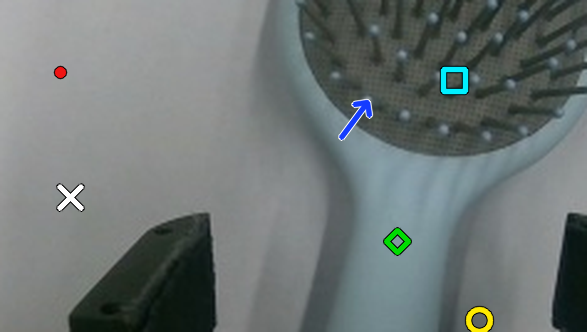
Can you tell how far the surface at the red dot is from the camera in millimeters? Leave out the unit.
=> 140
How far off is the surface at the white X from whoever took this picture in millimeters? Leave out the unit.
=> 132
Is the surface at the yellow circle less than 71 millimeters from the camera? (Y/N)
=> N
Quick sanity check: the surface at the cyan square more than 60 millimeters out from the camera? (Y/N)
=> Y
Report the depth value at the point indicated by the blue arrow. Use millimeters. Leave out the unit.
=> 100
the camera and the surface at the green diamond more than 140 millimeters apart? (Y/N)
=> N
